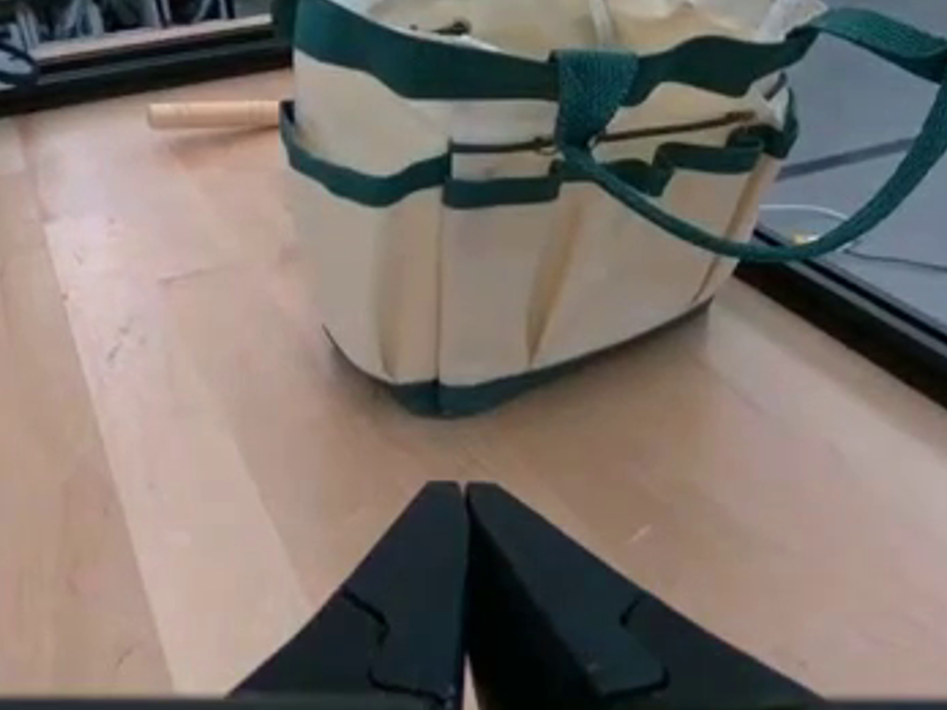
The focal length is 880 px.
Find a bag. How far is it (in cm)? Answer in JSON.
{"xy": [538, 118], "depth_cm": 25.9}
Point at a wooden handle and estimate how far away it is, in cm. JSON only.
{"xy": [181, 113], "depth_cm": 60.5}
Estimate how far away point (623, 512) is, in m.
0.300
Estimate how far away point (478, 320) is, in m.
0.311
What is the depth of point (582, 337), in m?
0.339
